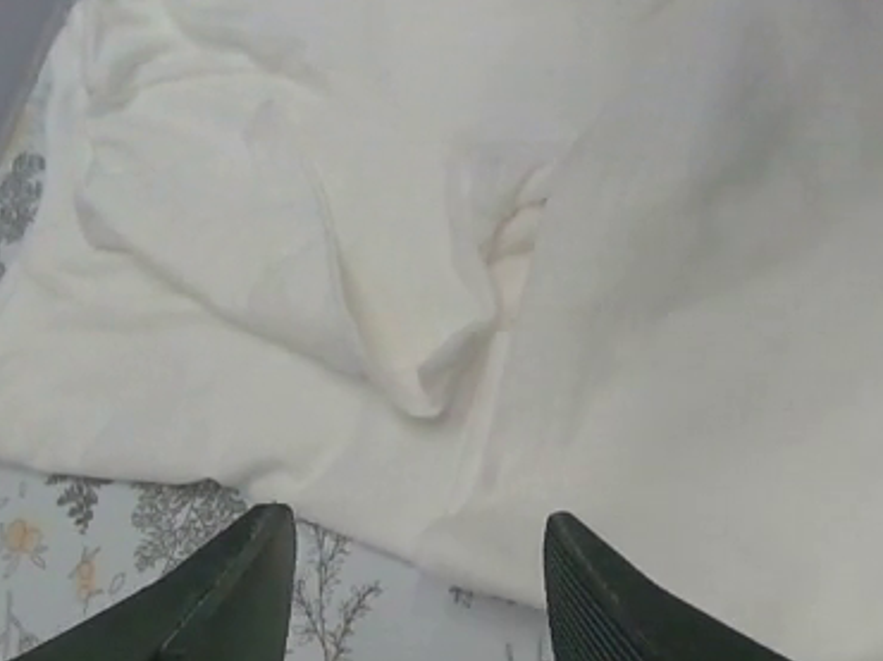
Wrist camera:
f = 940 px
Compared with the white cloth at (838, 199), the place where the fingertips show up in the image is lower.
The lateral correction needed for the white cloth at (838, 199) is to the right.
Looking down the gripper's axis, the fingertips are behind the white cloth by 147 millimetres.
